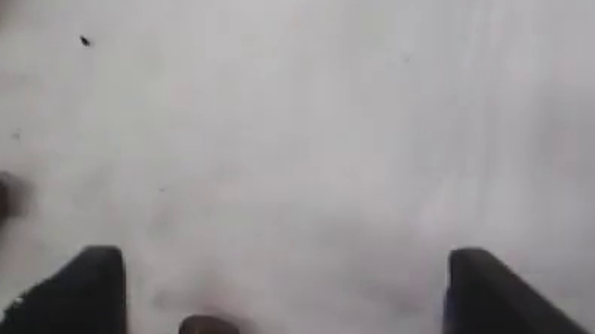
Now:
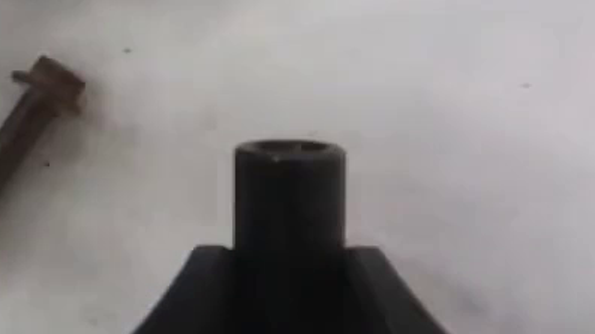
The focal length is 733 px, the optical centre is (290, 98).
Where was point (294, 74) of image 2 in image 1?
[175, 115]
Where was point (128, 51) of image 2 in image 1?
[16, 136]
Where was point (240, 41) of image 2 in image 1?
[118, 98]
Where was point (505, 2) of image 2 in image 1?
out of view
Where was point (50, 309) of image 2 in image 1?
out of view
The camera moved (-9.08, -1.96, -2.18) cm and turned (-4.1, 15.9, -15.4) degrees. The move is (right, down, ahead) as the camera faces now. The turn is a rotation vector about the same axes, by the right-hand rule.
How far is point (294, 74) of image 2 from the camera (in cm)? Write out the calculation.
Match in image 1: (175, 115)
Lens distortion: small
With the camera's turn undone = (175, 115) rotated by (4.1, -15.9, 15.4) degrees = (-40, -1)
Shift in x = -40 − 294 = -334 px
Pixels from centre = -40 − 290 = -330 px
Depth = (focal length × move right − pixels from centre × move ahead) / shift = (733 × (-9.08) − (-330) × (-2.18)) / (-334) = (-6655.64 − 719.4) / (-334) = -7375.04 / (-334) = 22.1 cm
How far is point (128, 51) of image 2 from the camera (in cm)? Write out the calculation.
Match in image 1: (16, 136)
Lens distortion: small
With the camera's turn undone = (16, 136) rotated by (4.1, -15.9, 15.4) degrees = (-242, -31)
Shift in x = -242 − 128 = -370 px
Pixels from centre = -242 − 290 = -532 px
Depth = (focal length × move right − pixels from centre × move ahead) / shift = (733 × (-9.08) − (-532) × (-2.18)) / (-370) = (-6655.64 − 1159.76) / (-370) = -7815.4 / (-370) = 21.1 cm
